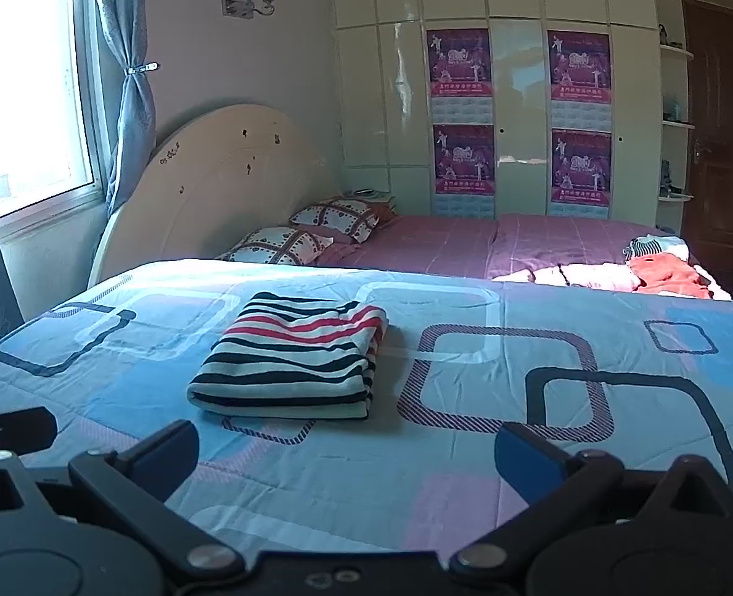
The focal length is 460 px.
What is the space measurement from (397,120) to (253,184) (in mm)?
1288

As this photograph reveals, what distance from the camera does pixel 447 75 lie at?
264.1cm

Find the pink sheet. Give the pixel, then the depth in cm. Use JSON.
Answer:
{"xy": [454, 244], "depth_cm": 205.0}

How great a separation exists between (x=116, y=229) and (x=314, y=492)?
4.003 feet

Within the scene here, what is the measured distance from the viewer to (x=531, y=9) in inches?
89.85

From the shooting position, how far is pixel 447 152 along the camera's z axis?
284.9 cm

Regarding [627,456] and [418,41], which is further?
[418,41]

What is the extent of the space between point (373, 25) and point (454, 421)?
286.2 centimetres

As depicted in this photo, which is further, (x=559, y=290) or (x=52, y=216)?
(x=52, y=216)

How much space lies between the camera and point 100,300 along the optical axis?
88.1cm

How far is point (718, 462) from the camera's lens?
36.8cm

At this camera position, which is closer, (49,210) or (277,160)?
(49,210)

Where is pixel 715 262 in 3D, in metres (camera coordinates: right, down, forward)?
(2.670, -0.307, 2.773)

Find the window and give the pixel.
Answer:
[22,78]

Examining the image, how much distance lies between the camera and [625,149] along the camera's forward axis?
2.45m

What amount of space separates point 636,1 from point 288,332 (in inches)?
114.97

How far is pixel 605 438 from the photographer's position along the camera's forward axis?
1.451 ft

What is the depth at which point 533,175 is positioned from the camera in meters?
2.72

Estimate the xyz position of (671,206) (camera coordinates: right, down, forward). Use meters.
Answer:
(2.136, -0.660, 2.668)

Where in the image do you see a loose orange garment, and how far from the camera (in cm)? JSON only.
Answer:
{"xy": [666, 275], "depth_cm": 138.0}
